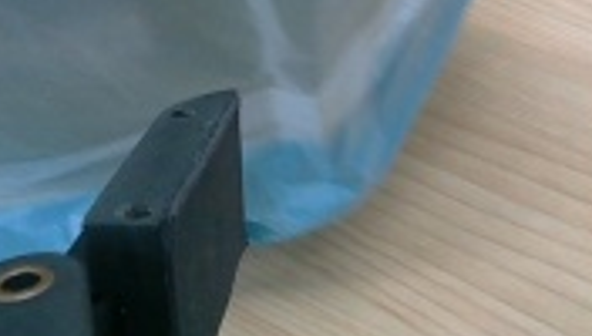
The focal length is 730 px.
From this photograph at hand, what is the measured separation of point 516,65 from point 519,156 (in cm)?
5.2

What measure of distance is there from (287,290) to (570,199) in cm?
8.9

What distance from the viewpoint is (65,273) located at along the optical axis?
0.238ft

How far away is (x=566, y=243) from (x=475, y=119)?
6.3cm

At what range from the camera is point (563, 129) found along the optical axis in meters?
0.241

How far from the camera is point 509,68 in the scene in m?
0.272

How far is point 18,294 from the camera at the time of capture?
0.071 meters

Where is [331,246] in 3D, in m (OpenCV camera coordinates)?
(0.011, 0.024, 0.224)

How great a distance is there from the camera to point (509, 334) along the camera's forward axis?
0.623ft

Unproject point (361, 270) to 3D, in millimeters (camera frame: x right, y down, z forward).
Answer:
(20, 30, 216)

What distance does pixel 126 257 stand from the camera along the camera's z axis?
0.075m

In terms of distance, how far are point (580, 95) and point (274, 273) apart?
12.5 centimetres

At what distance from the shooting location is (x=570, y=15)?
0.291 metres

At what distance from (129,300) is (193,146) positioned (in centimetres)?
2.1

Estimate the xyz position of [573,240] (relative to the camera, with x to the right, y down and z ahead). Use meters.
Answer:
(0.080, 0.021, 0.207)

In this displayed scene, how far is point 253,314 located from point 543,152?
10.6 cm

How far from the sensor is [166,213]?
7.5 cm

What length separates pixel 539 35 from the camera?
0.284 meters
